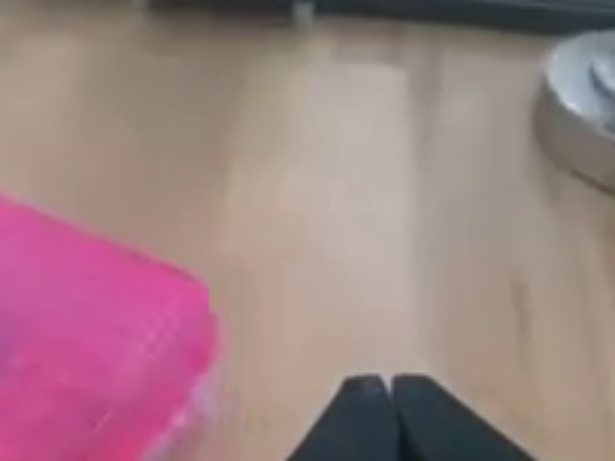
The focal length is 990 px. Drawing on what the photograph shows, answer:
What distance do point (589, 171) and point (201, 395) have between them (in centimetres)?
27.0

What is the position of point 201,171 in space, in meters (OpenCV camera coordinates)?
(-0.055, -0.030, 0.515)

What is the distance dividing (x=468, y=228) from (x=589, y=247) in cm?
6.1

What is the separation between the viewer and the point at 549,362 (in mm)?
430

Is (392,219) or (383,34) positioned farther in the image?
(383,34)

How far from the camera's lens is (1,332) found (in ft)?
1.09

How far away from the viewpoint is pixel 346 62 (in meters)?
0.61

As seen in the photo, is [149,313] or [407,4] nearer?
[149,313]

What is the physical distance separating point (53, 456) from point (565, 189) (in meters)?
0.33

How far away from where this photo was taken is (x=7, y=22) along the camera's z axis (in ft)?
2.03

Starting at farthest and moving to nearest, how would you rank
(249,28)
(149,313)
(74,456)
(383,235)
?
(249,28), (383,235), (149,313), (74,456)

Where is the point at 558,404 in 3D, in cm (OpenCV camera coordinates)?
(10.6, 7.3, 41.2)

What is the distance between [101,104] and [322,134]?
0.411ft

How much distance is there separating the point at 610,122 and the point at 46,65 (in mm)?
322

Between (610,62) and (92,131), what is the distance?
0.29 metres

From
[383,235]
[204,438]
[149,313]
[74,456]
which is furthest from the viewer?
[383,235]

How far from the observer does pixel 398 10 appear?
65.7 cm

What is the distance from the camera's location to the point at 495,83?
606mm

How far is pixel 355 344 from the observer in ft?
1.41

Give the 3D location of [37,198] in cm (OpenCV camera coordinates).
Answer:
(-13.4, -1.5, 48.9)

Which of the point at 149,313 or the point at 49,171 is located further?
the point at 49,171

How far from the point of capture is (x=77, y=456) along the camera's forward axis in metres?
0.30

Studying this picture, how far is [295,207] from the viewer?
0.50 metres
